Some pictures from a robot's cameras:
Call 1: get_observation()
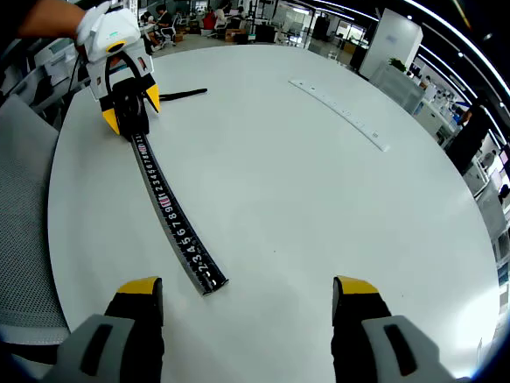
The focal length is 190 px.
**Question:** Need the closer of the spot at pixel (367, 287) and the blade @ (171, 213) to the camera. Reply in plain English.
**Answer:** The closer one is the spot at pixel (367, 287).

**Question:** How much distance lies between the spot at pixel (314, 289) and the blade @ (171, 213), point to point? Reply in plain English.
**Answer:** approx 16.0 centimeters

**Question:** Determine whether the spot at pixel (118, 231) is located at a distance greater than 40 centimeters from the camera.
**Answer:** No.

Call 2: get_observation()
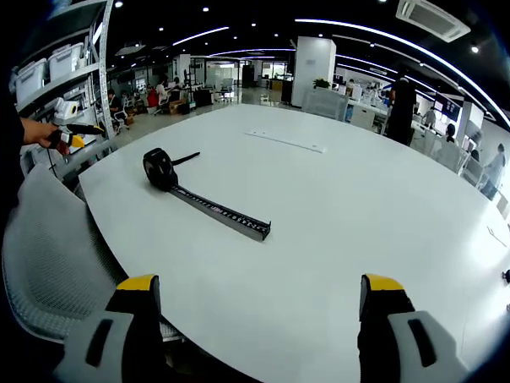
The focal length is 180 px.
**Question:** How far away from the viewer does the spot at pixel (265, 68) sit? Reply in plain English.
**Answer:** 513.4 centimeters.

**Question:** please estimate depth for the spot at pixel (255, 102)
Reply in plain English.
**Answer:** Roughly 477.6 centimeters from the viewpoint.

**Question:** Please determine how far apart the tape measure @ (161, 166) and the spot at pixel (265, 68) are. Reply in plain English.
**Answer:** About 638.7 centimeters apart.

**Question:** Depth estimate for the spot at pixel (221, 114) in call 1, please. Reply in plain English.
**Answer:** Maybe 28.8 centimeters.

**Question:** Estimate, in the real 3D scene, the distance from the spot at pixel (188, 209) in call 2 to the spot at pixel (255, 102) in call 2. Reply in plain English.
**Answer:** Somewhere around 518.2 centimeters.

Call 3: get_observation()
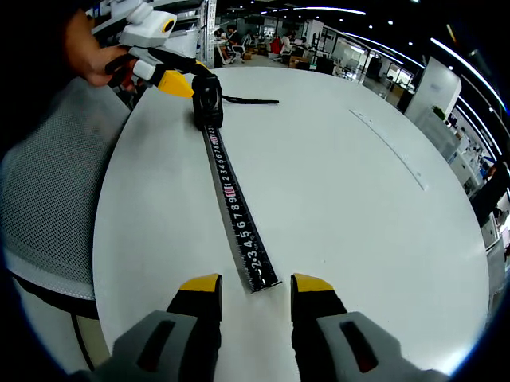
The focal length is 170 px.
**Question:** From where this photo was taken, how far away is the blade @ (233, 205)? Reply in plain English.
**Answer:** Estimated at 16.4 centimeters.

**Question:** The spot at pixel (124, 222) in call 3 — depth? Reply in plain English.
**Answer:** It's 15.0 centimeters away.

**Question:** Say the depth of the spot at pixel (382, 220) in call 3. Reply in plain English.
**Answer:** The camera is 18.2 centimeters from the spot at pixel (382, 220) in call 3.

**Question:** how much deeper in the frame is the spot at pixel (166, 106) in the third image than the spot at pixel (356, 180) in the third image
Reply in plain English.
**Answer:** by 8.8 centimeters

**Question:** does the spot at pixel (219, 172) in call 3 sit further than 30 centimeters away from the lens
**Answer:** No.

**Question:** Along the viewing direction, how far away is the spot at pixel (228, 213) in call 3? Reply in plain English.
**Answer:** Depth: 16.0 centimeters.

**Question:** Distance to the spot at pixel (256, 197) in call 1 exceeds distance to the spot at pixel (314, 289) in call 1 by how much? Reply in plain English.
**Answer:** Approximately 4.9 centimeters.

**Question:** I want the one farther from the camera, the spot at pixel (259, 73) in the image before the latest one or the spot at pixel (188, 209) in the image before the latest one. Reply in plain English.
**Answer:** The spot at pixel (259, 73) in the image before the latest one, I'd say.

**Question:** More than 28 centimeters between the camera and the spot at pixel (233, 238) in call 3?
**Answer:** No.

